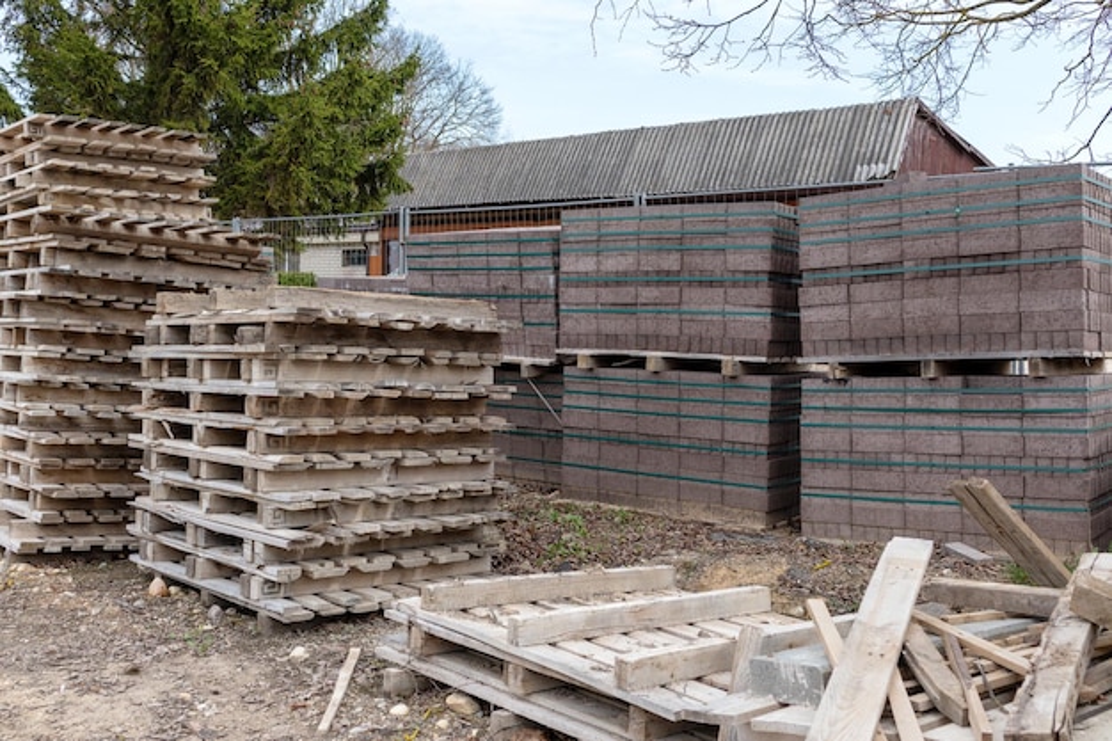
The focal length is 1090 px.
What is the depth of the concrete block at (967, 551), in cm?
816.8
